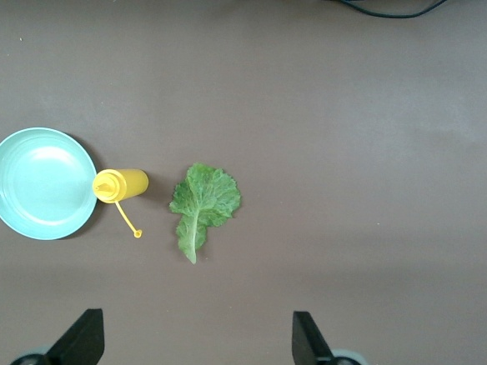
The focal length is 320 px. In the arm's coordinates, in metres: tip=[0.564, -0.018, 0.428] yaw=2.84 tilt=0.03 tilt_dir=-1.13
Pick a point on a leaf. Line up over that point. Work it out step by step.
Leaf: at (208, 196)
Spot straight below the gripper: (219, 213)
Gap right in the image: about -0.019 m
Gap up in the image: about 0.031 m
Image right, in the arm's axes = (cos(yaw), sin(yaw)) = (cos(2.84), sin(2.84)) = (-0.955, 0.297)
Image up, in the arm's axes = (-sin(yaw), cos(yaw)) = (-0.297, -0.955)
Move = gap right * image right + gap up * image up = -0.019 * (-0.955, 0.297) + 0.031 * (-0.297, -0.955) = (0.009, -0.035) m
Goal = tip + move = (0.564, -0.018) + (0.009, -0.035) = (0.573, -0.053) m
Distance to move = sqrt(0.009^2 + (-0.035)^2) = 0.036 m
Lined up to begin with (within 0.02 m)? 0.036 >= 0.02, so no
